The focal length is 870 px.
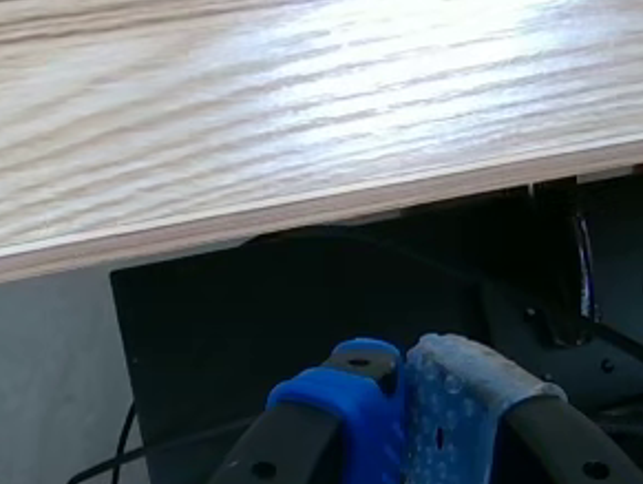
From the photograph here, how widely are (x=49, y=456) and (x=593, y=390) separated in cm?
60.6

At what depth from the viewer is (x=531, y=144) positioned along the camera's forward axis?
6.48 inches

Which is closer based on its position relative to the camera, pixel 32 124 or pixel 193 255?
pixel 32 124

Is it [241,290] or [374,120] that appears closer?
[374,120]

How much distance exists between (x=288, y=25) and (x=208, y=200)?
0.119 feet

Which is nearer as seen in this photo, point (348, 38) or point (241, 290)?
point (348, 38)

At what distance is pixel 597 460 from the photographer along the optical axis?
0.087 metres

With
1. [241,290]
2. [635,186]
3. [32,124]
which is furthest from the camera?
[635,186]

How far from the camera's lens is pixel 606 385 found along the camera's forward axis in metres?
0.385

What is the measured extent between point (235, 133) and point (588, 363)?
27.7 centimetres

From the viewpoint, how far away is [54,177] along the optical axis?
0.150 m

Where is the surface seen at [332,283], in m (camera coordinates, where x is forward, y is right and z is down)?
(0.388, 0.005, 0.019)

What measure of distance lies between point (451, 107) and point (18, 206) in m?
0.079

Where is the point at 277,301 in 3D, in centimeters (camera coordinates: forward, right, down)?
(38.2, -1.9, 2.7)

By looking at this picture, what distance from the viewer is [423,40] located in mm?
167

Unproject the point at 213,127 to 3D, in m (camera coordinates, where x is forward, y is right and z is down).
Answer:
(0.157, -0.019, -0.020)

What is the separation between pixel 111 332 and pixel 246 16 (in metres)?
0.742

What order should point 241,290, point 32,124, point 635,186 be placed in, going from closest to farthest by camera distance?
point 32,124, point 241,290, point 635,186

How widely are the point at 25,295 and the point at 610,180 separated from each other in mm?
628

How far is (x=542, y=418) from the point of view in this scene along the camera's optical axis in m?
0.095

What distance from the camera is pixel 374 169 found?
6.25 inches

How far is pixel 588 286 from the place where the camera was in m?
0.372

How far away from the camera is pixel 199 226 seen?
154 mm
